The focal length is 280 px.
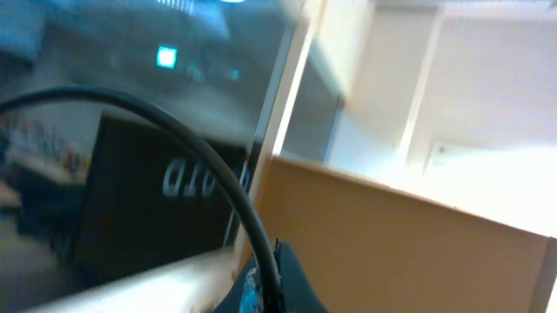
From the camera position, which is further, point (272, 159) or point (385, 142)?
point (385, 142)

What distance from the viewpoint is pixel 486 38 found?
78.16 inches

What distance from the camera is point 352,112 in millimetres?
2228

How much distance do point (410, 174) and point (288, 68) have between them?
1.51 meters

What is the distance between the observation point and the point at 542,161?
1.85m

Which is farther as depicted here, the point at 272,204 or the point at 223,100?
the point at 272,204

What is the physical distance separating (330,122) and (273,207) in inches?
43.64

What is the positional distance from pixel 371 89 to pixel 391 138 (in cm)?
41.4

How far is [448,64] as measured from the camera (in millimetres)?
2075

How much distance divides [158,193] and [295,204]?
18.61 inches

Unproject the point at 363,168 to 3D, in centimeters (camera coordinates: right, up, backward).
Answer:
(65.3, -8.6, -220.0)

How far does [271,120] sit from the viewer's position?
1099 mm

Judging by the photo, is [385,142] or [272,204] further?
[385,142]

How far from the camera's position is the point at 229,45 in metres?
0.85

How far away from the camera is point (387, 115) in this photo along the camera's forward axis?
84.68 inches

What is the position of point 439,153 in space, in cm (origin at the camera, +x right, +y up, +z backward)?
(119.1, 2.8, -208.4)

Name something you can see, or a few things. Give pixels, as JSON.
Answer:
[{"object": "black cord", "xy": [222, 182]}]

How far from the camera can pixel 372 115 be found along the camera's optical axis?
2184 mm
